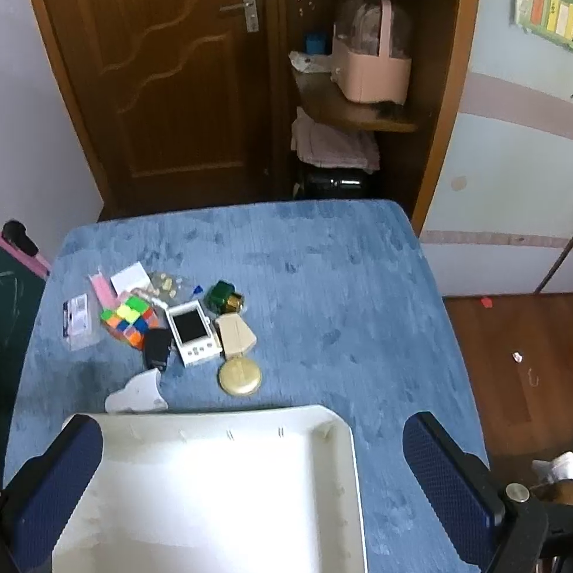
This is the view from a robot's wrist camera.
**Grasp planning: width of the round gold compact (cm)? Digits only.**
5.3

**How far is the white tray @ (x=210, y=528) to the colour cube @ (x=132, y=317) (cm)? Digits only.**
28.2

**Estimate how far from the lens the colour cube @ (x=132, y=317) is. Use cm. Digits only.**
45.9

**I need to know which is nearer the camera, the round gold compact or the white tray.**
white tray

